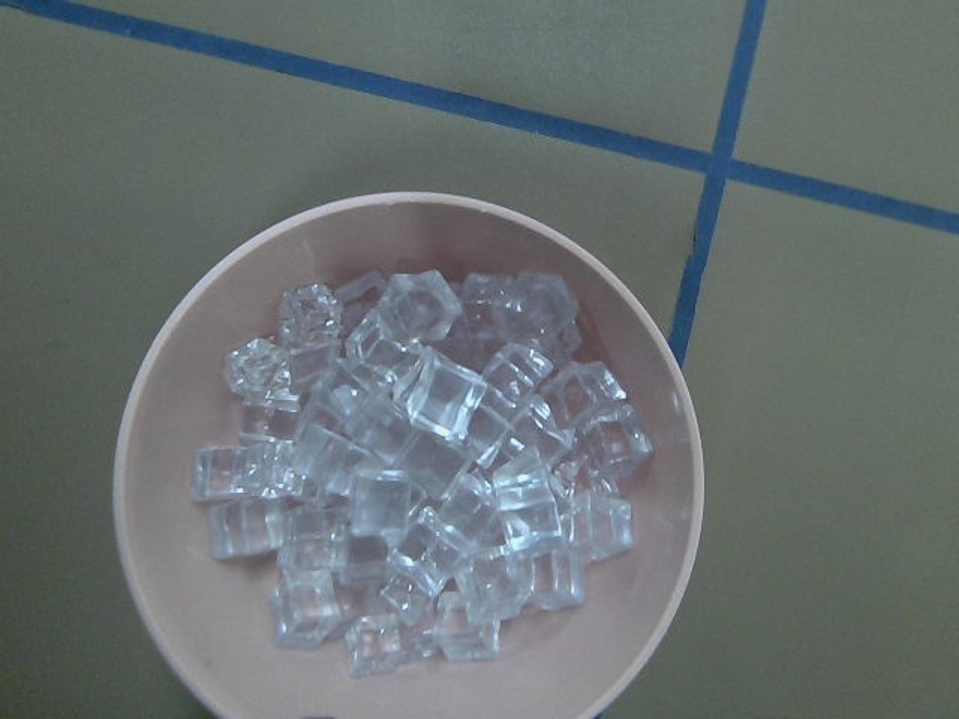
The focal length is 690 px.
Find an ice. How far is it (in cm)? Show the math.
Pixel: (465, 643)
Opposite edges: (435, 626), (498, 626)
Apparent size = 498 - 435 = 63 px
Real size ≈ 2.6 cm
Distance = focal length × real size / apparent size = 690 × 2.6 / 63 = 28.5 cm
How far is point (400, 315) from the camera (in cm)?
27.7
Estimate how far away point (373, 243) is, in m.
0.26
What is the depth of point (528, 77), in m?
0.33
